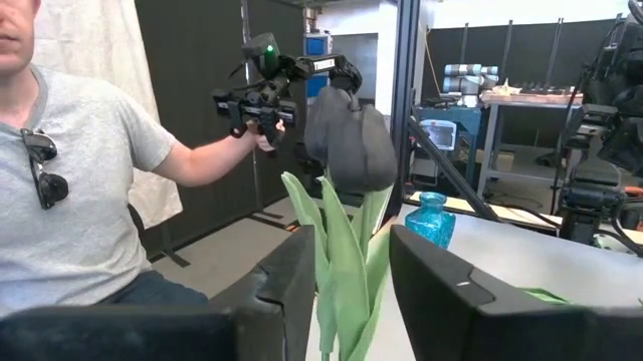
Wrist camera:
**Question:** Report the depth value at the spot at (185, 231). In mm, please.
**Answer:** 2242 millimetres

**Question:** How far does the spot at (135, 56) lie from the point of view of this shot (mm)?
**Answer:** 1792 millimetres

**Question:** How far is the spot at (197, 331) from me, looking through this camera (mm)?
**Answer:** 35 millimetres

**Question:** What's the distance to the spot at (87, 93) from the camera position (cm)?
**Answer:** 61.0 centimetres

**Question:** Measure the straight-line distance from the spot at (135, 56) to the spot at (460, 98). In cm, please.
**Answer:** 227.2 centimetres

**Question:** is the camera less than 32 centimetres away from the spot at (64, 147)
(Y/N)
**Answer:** N

